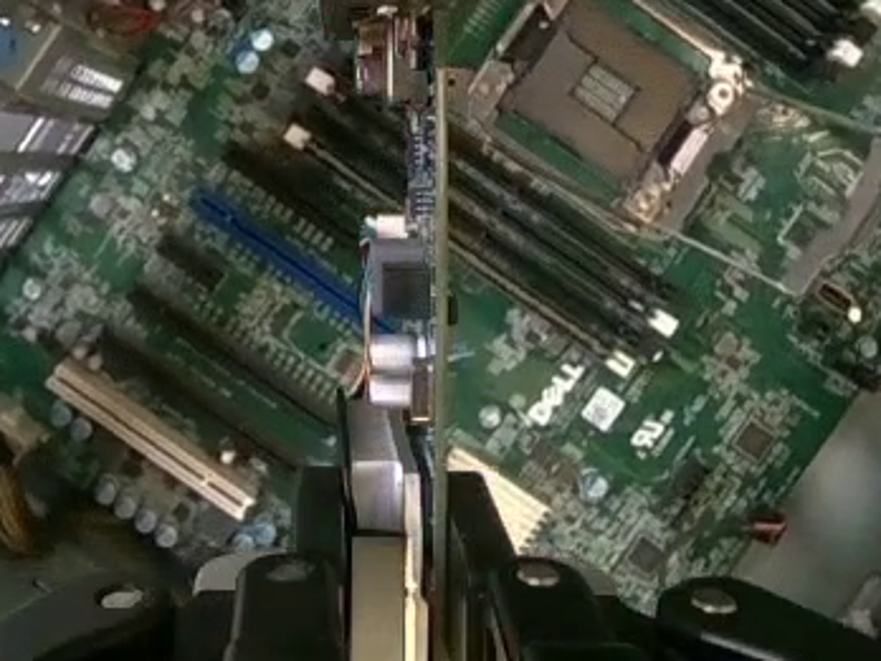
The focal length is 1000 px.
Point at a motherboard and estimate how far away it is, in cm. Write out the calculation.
Position in the image: (730, 158)
Edge pixels: (157, 22), (822, 445)
Apparent span = sqrt((822 - 157)**2 + (445 - 22)**2) = 788 px
Actual span ~ 28.9 cm
Distance from the camera = focal length * actual span / apparent span = 1000 * 28.9 / 788 = 36.7 cm
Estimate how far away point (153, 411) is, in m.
0.367
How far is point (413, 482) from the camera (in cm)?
13.5
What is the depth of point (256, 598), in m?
0.100
